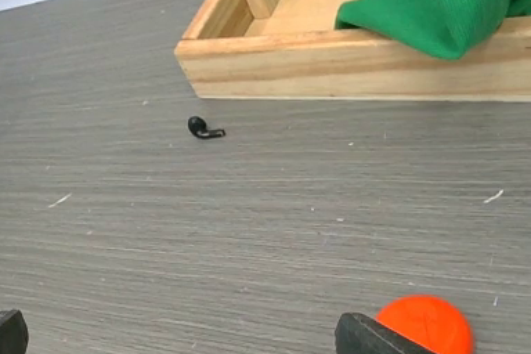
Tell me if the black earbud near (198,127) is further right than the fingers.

yes

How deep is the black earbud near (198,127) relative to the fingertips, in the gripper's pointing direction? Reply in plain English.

Looks like 11.2 inches.

